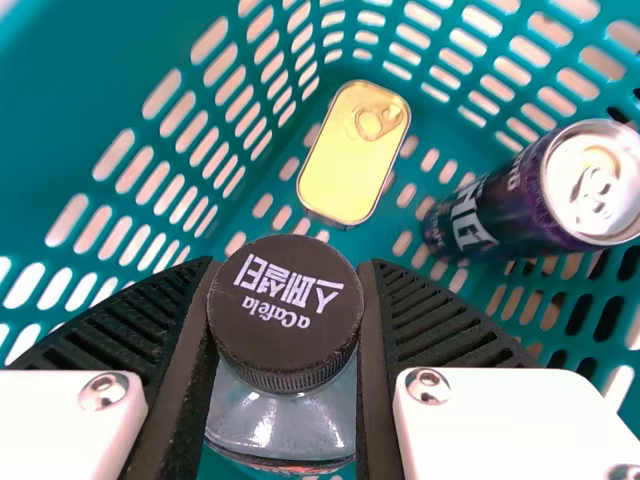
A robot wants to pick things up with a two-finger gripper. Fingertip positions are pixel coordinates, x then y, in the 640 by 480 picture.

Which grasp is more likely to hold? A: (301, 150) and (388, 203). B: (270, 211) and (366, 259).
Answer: A

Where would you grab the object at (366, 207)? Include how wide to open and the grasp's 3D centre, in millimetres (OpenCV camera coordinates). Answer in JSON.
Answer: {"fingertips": [[302, 144], [396, 184]], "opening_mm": 78, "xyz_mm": [23, -53, 300]}

